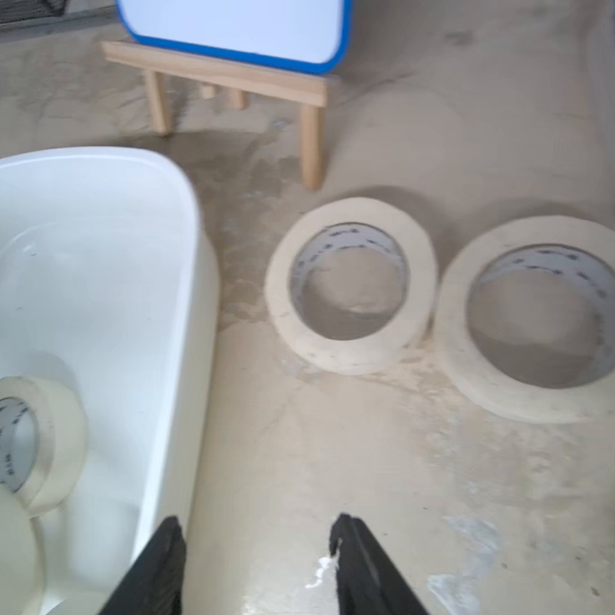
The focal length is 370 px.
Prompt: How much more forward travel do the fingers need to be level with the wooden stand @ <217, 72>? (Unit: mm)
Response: 263 millimetres

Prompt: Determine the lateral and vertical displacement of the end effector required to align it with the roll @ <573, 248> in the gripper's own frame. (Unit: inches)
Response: Right 7.1 inches; up 1.2 inches

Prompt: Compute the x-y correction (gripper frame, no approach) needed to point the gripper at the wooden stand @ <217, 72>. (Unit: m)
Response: Left 0.035 metres; up 0.123 metres

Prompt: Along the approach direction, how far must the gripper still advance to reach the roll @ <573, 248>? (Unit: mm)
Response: 155 millimetres

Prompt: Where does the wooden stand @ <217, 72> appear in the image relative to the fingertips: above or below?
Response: Above

